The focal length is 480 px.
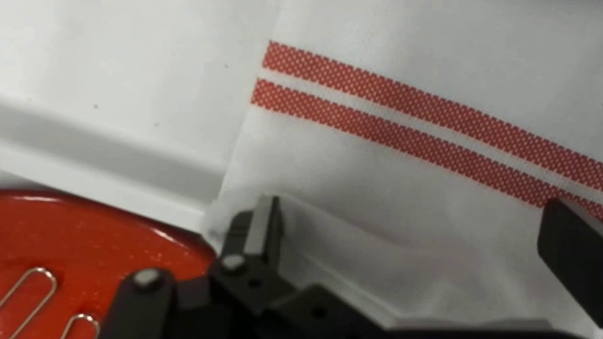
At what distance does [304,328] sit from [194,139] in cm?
12.3

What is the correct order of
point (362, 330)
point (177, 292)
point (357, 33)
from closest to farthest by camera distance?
1. point (362, 330)
2. point (177, 292)
3. point (357, 33)

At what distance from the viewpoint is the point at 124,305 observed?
0.102m

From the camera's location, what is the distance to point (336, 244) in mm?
187

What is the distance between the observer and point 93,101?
19.2 cm

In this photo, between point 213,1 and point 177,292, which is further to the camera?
point 213,1

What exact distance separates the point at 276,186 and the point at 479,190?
77 mm

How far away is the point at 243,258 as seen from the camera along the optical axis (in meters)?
0.118

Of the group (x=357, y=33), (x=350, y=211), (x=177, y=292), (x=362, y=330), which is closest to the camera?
(x=362, y=330)

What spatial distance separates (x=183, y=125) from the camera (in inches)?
7.62

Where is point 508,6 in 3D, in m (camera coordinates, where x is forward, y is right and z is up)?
(0.158, 0.070, 0.055)

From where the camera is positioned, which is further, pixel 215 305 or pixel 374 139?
pixel 374 139

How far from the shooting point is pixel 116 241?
197 mm

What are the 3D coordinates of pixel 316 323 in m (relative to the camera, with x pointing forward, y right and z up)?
(0.090, 0.003, -0.029)

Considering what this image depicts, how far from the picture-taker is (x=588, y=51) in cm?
16.1

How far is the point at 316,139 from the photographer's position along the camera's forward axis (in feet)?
0.590

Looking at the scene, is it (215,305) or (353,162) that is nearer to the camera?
(215,305)

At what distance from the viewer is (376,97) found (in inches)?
6.76

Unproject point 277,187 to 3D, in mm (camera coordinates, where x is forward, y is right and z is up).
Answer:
(186, -9, -7)

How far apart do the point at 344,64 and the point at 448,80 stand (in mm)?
37

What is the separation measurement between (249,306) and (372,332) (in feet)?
0.094

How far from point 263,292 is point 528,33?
12.5 cm

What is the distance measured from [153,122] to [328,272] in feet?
0.301
